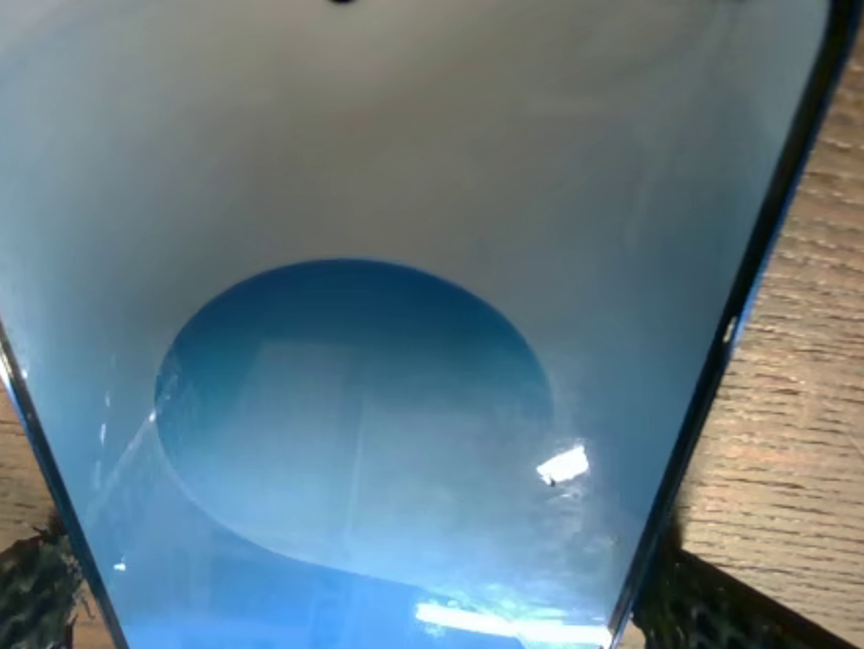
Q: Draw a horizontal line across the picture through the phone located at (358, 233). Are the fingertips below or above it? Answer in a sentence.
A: In the picture, the fingertips are below the phone located at (358, 233).
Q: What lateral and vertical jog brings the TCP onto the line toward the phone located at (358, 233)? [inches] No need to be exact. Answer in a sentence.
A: To aim the arm at the phone located at (358, 233), jog it 0 inches left and 2 inches up.
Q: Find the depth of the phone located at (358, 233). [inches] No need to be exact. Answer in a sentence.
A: From the lens, the phone located at (358, 233) is about 3 inches away.
